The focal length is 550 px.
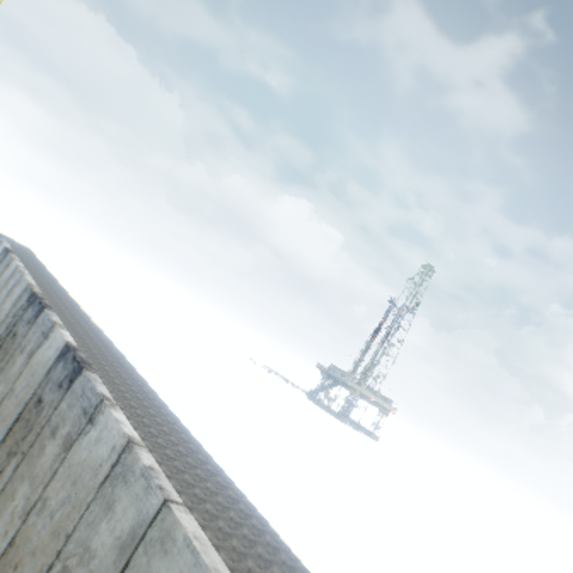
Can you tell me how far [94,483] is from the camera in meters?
5.91

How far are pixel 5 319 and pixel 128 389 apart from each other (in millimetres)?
15196

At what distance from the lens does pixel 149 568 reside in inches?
177

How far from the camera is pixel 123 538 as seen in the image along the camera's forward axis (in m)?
4.99

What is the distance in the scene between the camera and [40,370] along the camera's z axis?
9.22 m

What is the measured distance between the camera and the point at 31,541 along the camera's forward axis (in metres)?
6.29

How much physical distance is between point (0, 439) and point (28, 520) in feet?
8.78

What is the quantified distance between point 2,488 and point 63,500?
6.90 feet

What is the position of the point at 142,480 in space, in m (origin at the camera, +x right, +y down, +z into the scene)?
(-1.34, 1.85, 5.26)

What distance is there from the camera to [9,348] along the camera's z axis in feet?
37.3

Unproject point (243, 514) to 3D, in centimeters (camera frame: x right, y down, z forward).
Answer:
(-140, 785, 1869)

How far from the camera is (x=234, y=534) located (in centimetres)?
1644

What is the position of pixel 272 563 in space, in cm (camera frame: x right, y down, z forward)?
(-35, 814, 1583)

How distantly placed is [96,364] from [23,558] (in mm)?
23726

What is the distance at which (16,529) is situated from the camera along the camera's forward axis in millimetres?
6739

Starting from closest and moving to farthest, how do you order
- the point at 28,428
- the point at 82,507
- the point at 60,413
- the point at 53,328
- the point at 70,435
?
1. the point at 82,507
2. the point at 70,435
3. the point at 60,413
4. the point at 28,428
5. the point at 53,328

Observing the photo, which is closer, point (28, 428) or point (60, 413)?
point (60, 413)

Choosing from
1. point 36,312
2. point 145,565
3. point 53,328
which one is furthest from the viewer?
point 36,312

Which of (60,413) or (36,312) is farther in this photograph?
(36,312)

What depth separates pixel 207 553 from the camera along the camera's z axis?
13.8ft

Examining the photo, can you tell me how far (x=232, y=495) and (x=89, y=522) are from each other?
1549cm

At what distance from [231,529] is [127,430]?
39.5 feet

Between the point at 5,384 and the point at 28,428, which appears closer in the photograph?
the point at 28,428
